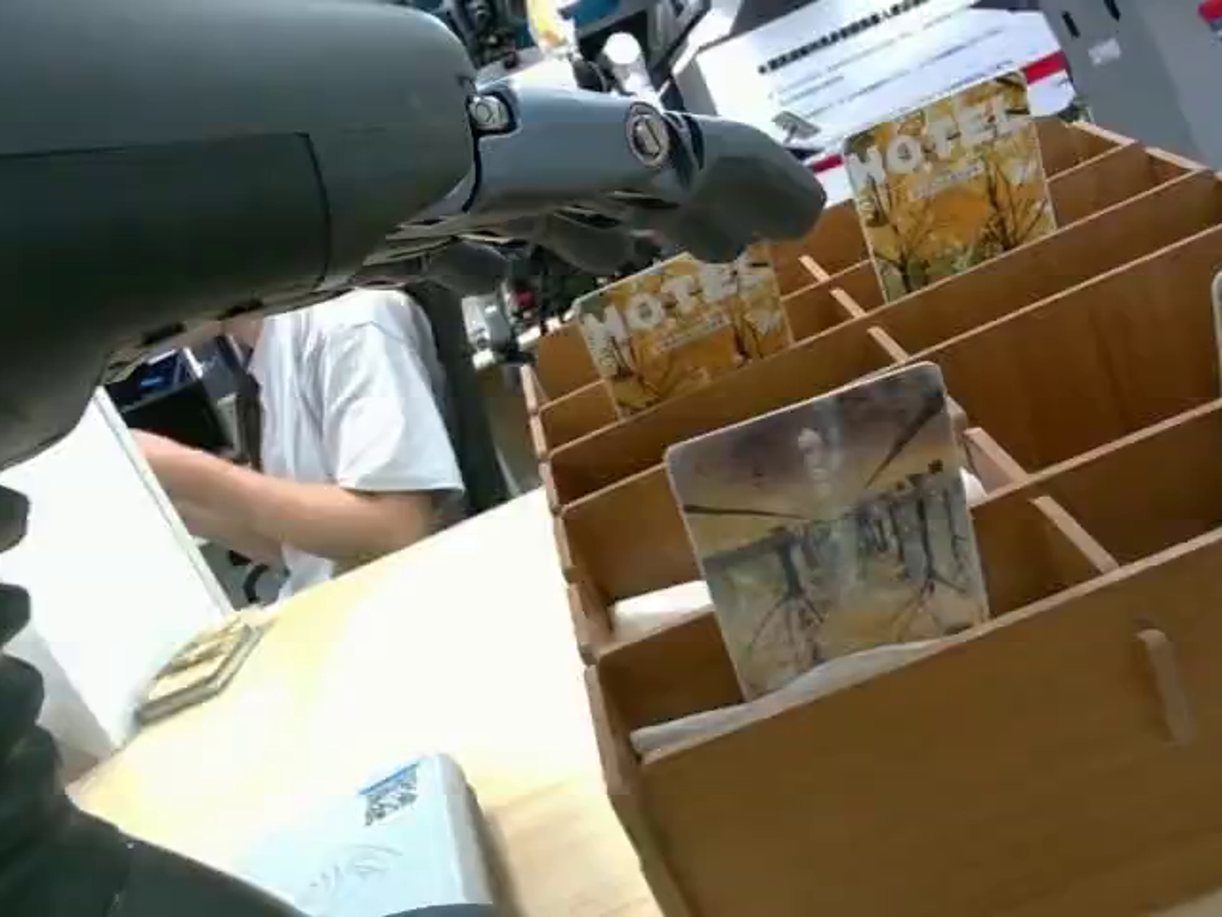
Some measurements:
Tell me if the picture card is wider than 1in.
yes
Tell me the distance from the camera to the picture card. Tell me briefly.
Measured from the camera, the picture card is 6in away.
